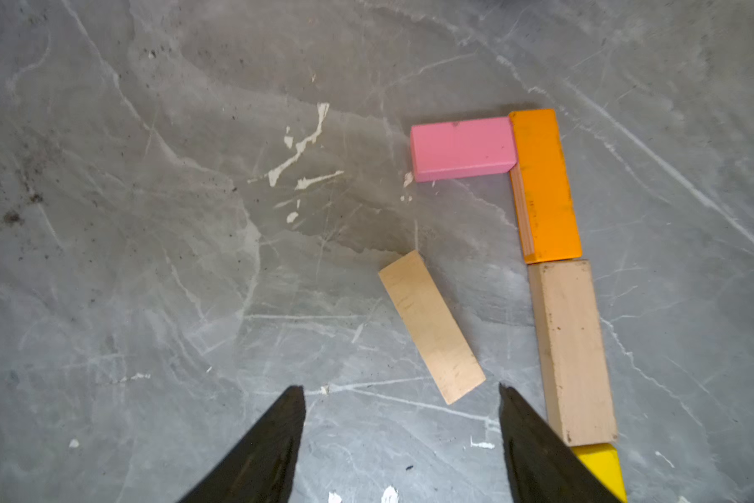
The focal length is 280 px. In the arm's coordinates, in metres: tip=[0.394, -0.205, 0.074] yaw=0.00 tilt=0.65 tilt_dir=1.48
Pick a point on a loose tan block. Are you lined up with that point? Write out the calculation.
Loose tan block: pixel (430, 324)
Going straight down, the gripper lands at: (387, 359)
Gap right in the image ≈ 0.022 m
Gap up in the image ≈ 0.019 m
Image right, in the arm's axes = (cos(yaw), sin(yaw)) = (cos(0.00), sin(0.00)) = (1.000, 0.000)
Image up, in the arm's axes = (-sin(yaw), cos(yaw)) = (0.000, 1.000)
Move = gap right × image right + gap up × image up = 0.022 × (1.000, 0.000) + 0.019 × (0.000, 1.000) = (0.022, 0.019) m
Target = tip + move = (0.394, -0.205) + (0.022, 0.019) = (0.416, -0.186) m
Length of the move = √(0.022² + 0.019²) = 0.029 m
Lined up (within 0.02 m)? 0.029 ≥ 0.02, so no
